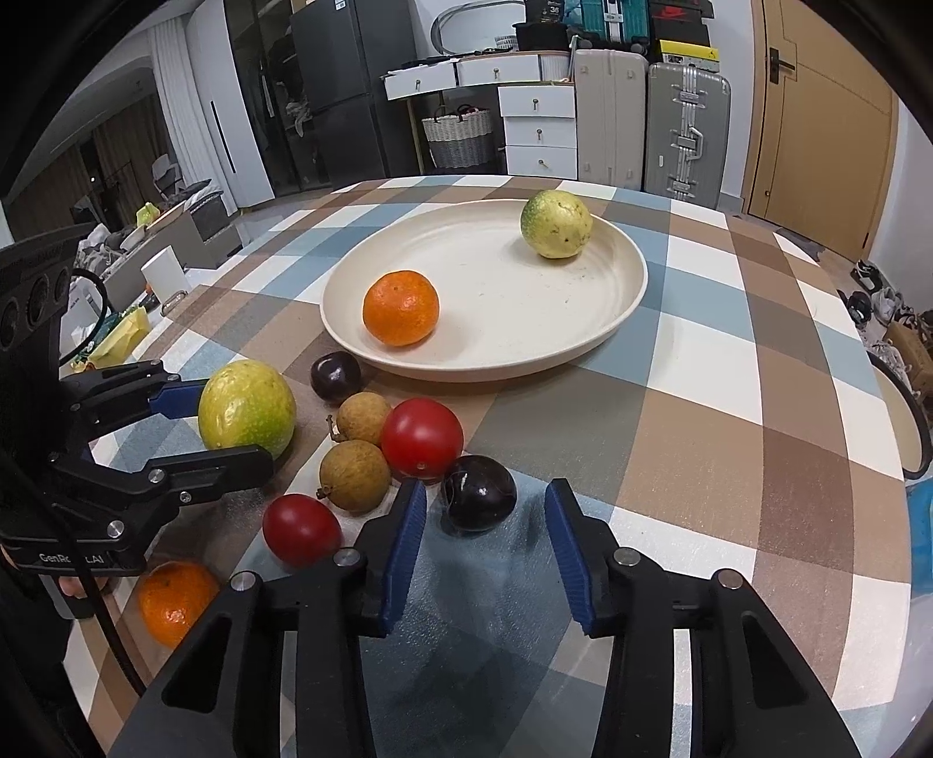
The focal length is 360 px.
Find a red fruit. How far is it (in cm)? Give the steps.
Position in the image: (423, 435)
Edges: (383, 426), (461, 451)
Size in the image = √((461 - 383)² + (451 - 426)²) = 82 px
True size ≈ 3.0 cm
Depth = focal length · true size / size in the image = 360 · 3.0 / 82 = 13.2 cm
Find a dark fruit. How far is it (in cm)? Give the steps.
Position in the image: (481, 493)
Edges: (476, 455), (482, 531)
Size in the image = √((482 - 476)² + (531 - 455)²) = 76 px
True size ≈ 2.6 cm
Depth = focal length · true size / size in the image = 360 · 2.6 / 76 = 12.3 cm
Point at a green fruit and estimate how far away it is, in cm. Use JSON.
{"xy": [248, 403], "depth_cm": 12.1}
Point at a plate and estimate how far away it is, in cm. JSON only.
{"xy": [516, 311], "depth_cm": 20.0}
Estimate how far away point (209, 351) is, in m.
0.231
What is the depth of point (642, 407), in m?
0.153
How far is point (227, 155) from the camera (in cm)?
192.2
